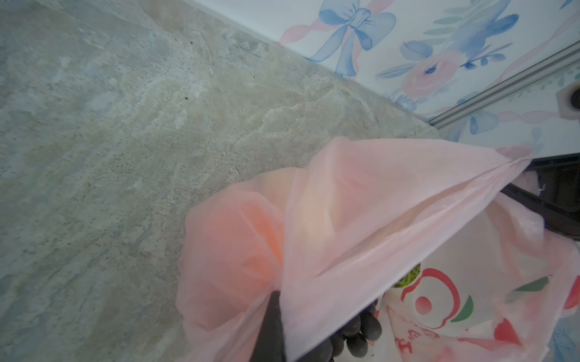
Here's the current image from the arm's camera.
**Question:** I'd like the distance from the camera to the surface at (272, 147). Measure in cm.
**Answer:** 24.6

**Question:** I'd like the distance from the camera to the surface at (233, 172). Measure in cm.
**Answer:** 20.9

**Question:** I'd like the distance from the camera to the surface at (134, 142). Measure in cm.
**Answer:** 16.7

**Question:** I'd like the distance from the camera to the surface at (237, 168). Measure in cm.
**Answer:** 21.3

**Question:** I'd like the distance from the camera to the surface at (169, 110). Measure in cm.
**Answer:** 19.0

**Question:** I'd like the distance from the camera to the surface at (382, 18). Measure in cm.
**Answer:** 33.4

